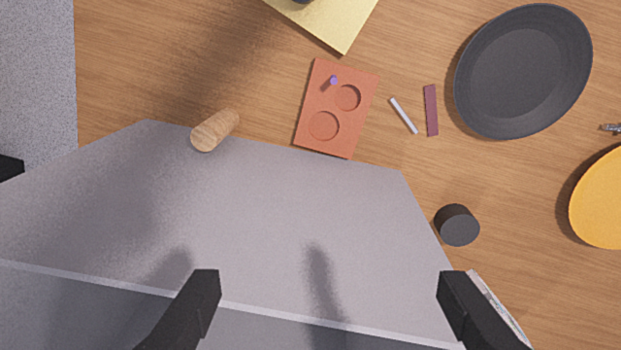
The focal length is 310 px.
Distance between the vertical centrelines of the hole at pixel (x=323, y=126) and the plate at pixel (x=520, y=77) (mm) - 232 mm
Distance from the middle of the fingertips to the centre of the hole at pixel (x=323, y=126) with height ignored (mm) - 19 mm
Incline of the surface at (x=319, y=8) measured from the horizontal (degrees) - 0 degrees
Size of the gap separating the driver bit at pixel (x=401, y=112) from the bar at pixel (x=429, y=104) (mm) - 11 mm
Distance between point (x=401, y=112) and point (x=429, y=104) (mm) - 35 mm
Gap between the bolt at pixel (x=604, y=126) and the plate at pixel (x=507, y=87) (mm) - 58 mm
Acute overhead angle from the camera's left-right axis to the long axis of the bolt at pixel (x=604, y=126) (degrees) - 5 degrees
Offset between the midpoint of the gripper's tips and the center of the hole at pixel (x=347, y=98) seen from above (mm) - 29 mm
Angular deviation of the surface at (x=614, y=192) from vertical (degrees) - 90 degrees
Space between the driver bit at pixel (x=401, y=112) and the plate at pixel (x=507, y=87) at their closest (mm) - 49 mm
